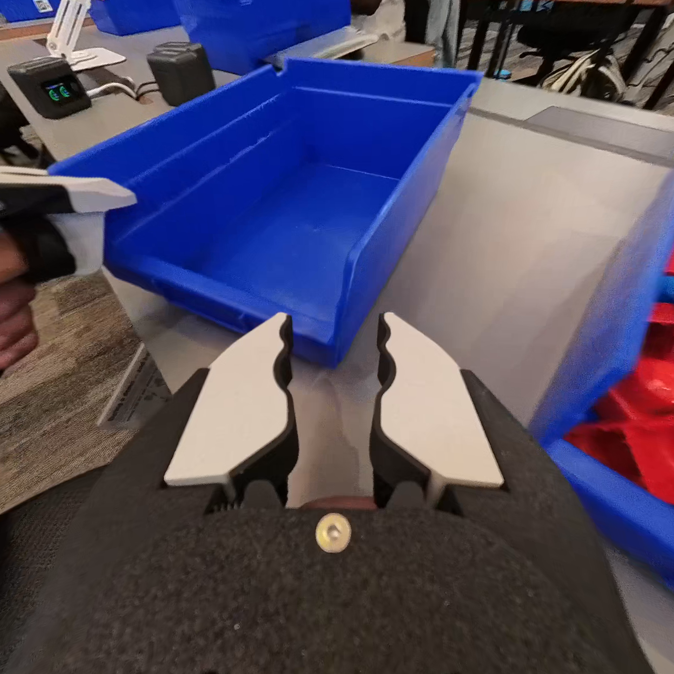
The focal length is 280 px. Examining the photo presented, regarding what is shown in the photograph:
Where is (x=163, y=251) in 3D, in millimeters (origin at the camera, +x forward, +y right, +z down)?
(248, -153, -75)

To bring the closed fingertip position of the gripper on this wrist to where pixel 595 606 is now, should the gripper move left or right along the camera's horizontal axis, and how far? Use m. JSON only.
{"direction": "right", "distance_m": 0.041}

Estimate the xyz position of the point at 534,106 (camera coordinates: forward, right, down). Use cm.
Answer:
(47.5, 33.1, -38.7)

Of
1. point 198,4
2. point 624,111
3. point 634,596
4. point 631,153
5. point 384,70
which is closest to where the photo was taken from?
point 634,596

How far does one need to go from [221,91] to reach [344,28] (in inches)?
20.39

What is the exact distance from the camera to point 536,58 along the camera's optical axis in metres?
2.91

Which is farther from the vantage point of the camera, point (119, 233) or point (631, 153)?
point (631, 153)

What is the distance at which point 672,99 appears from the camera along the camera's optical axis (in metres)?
2.27

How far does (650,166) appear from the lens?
0.35 m

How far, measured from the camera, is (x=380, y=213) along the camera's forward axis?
0.14 metres

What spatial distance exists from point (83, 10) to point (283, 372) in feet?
3.39

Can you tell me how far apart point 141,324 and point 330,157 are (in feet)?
0.99

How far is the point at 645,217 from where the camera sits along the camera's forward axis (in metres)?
0.21

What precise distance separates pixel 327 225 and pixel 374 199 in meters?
0.07

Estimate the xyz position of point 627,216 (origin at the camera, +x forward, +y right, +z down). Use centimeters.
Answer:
(29.2, 30.0, -12.5)

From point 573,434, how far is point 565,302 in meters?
0.12

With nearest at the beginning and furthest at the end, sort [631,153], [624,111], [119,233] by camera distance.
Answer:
1. [119,233]
2. [631,153]
3. [624,111]

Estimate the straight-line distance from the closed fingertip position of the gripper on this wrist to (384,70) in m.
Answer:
0.29

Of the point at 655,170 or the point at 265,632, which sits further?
the point at 655,170

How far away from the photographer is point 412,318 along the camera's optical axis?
228 mm

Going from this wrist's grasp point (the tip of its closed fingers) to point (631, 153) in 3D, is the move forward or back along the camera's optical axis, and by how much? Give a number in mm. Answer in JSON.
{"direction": "forward", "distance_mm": 224}

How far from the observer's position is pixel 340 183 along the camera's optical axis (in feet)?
1.14

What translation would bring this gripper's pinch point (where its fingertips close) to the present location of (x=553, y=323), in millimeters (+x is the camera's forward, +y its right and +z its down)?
(75, 167, -1)

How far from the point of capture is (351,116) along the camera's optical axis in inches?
12.62

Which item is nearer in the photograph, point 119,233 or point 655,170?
point 119,233

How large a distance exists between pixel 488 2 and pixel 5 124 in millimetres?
2791

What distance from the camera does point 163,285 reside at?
0.19 metres
